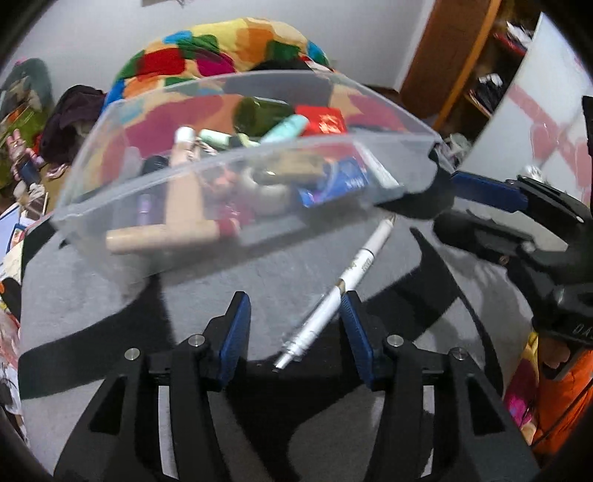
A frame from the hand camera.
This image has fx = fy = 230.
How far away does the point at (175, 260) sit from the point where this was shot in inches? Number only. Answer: 4.8
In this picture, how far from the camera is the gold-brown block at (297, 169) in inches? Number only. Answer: 4.5
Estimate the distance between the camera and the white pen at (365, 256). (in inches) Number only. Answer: 5.8
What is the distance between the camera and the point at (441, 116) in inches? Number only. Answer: 40.6
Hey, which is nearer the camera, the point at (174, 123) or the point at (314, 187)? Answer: point at (314, 187)
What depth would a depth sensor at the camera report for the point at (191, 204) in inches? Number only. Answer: 3.8
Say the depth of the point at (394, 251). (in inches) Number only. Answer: 6.4
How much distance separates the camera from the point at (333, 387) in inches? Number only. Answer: 4.0
